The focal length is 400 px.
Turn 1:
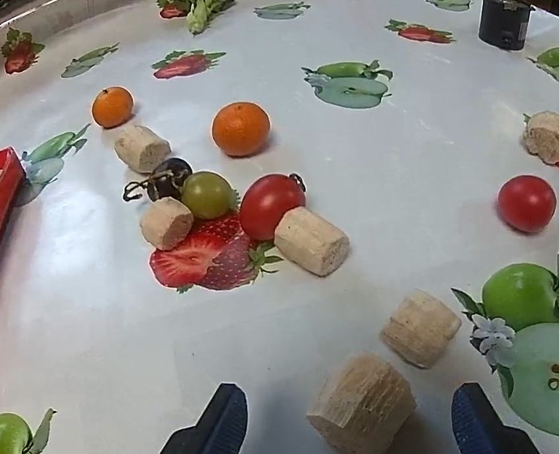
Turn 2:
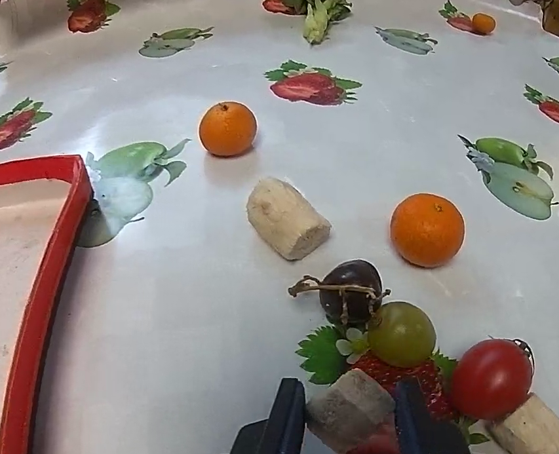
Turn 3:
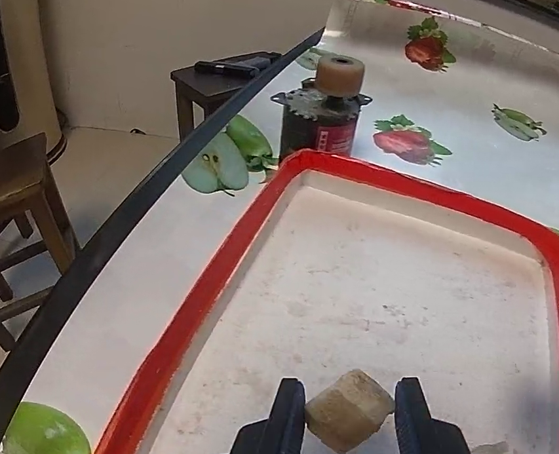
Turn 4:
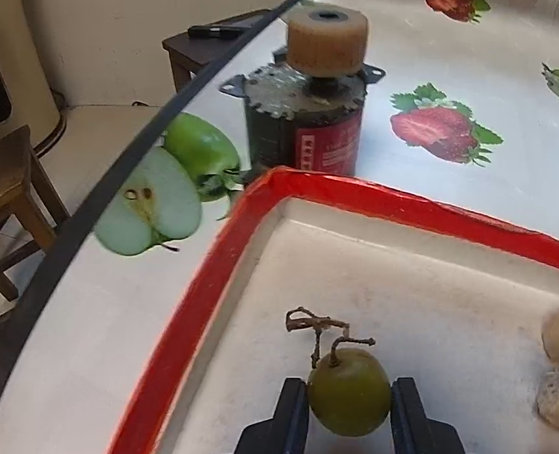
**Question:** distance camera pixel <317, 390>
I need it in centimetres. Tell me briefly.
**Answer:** The camera is 11.2 cm from pixel <317, 390>.

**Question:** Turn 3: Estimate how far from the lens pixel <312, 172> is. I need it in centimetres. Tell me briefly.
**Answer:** Its depth is about 29.3 cm.

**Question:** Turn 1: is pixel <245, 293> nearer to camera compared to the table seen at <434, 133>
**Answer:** Yes

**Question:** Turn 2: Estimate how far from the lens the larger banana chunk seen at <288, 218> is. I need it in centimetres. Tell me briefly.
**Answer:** Somewhere near 18.1 cm.

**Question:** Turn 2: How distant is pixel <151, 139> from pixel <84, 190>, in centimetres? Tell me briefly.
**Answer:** approx 7.8 cm

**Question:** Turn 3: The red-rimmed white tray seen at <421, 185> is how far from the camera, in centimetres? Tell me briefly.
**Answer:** Close to 26.6 cm.

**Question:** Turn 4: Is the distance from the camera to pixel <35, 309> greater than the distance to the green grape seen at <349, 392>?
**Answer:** Yes

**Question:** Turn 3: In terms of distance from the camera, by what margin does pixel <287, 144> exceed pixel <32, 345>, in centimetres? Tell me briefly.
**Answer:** 11.5 cm more distance.

